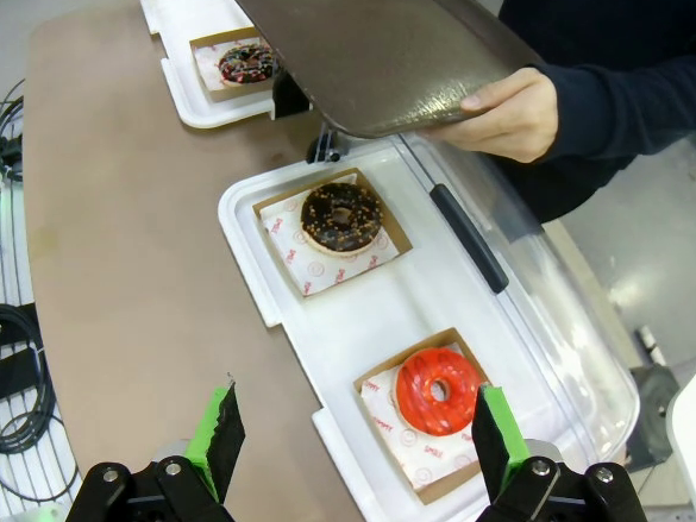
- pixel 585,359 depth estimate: 19.0 in
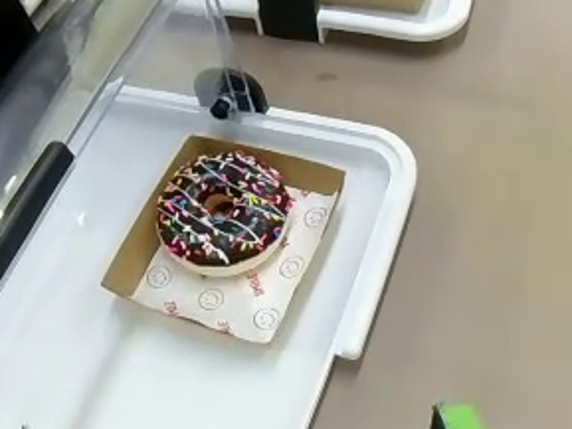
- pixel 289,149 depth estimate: 21.4 in
